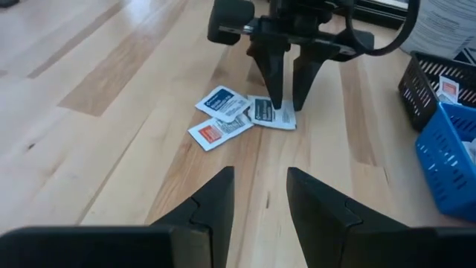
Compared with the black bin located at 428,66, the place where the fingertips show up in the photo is lower.
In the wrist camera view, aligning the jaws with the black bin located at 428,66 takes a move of 25.3 centimeters to the right and 2.8 centimeters up.
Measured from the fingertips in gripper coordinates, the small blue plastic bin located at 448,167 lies 18.7 centimeters to the right, 5.2 centimeters down and 10.4 centimeters forward.
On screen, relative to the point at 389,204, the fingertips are higher.
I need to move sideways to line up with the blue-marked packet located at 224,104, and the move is 2.7 centimeters to the left.
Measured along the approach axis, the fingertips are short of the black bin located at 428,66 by 24.8 centimeters.
